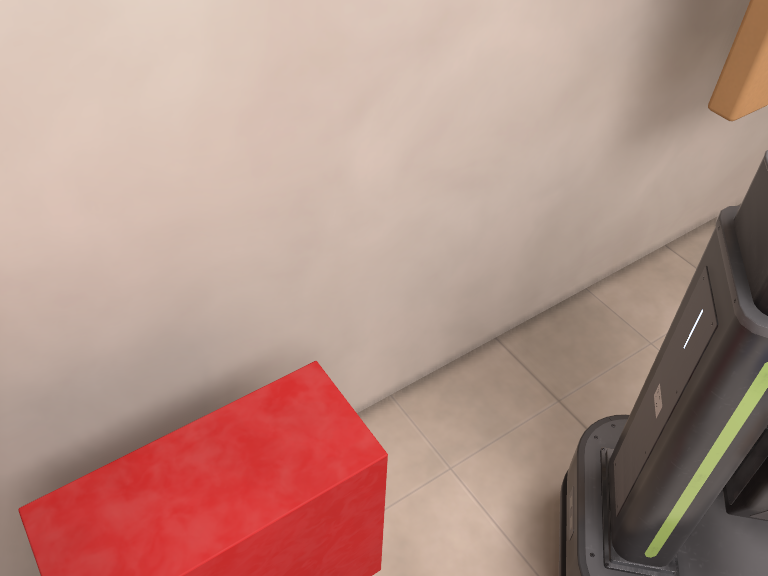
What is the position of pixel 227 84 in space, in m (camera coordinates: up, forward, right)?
(0.281, 0.979, -0.216)

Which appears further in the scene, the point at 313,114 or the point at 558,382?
the point at 558,382

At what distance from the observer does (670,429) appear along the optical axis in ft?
3.354

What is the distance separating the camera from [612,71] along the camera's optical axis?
1486 millimetres

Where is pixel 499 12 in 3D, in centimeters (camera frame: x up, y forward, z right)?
(46.3, 119.2, 19.4)

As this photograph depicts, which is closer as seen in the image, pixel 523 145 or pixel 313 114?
pixel 313 114

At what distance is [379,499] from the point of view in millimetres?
1074

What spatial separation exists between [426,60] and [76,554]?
0.884 meters

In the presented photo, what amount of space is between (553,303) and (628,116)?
23.54 inches

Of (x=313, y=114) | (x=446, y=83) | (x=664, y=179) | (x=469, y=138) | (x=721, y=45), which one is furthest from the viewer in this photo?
(x=664, y=179)

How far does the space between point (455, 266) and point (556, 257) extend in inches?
15.34

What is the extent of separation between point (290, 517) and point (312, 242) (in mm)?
516

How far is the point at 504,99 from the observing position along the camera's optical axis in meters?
1.341

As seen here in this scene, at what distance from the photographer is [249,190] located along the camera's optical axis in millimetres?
1120

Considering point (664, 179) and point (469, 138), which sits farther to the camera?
point (664, 179)

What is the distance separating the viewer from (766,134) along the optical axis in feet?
7.066

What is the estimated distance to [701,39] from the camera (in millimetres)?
1608

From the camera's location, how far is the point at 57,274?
1013 millimetres

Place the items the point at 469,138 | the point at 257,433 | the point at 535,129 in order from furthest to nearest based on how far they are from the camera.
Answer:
the point at 535,129 > the point at 469,138 > the point at 257,433

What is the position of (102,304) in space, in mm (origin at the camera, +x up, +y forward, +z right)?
(-25, 1094, -434)

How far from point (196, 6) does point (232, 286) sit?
0.494 m

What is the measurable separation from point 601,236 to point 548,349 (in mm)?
342

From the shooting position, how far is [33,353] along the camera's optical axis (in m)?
1.076
